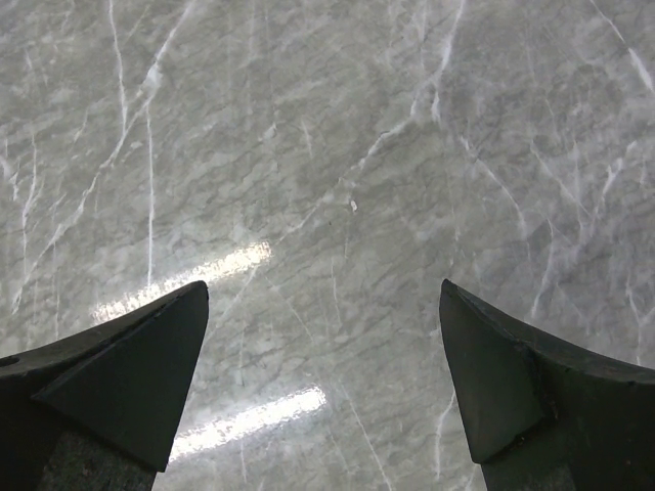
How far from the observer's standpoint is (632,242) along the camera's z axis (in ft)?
0.90

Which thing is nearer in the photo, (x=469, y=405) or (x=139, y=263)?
(x=469, y=405)

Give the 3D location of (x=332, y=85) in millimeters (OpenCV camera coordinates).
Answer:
(-2, -117, 297)

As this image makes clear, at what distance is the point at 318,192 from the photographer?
0.966 ft

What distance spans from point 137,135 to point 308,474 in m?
0.28

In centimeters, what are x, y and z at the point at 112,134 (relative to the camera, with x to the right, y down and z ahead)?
(-17.4, -8.5, 31.1)

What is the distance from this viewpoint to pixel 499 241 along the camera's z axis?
282 millimetres

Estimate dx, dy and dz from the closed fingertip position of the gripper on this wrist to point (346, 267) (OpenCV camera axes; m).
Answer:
(0.013, -0.001, 0.142)

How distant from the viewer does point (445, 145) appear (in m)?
0.29

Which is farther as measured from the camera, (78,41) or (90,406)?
(78,41)

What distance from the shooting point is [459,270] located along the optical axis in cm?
28.4

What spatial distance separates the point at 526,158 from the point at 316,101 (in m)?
0.16

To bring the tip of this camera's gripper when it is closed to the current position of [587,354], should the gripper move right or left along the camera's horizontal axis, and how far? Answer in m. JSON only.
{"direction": "right", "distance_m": 0.058}

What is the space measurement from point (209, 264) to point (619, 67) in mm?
325

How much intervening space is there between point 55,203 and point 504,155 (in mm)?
342

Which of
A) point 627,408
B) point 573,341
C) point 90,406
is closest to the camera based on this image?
point 627,408

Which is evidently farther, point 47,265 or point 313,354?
point 47,265

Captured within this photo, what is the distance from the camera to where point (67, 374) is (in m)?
0.07

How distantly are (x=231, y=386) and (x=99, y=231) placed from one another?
156 mm

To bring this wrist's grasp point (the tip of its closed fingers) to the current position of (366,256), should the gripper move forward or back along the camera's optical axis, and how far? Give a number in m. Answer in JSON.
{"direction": "forward", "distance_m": 0.141}

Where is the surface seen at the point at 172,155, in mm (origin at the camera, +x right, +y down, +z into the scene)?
(-124, -67, 306)

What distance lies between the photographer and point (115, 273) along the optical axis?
1.006 feet

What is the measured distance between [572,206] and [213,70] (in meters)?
0.28

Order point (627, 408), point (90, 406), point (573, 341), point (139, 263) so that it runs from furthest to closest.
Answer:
point (139, 263) → point (573, 341) → point (90, 406) → point (627, 408)

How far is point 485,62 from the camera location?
0.29 metres

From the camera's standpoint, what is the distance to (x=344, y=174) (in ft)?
0.96

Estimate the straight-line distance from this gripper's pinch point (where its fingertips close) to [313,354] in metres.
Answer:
0.15
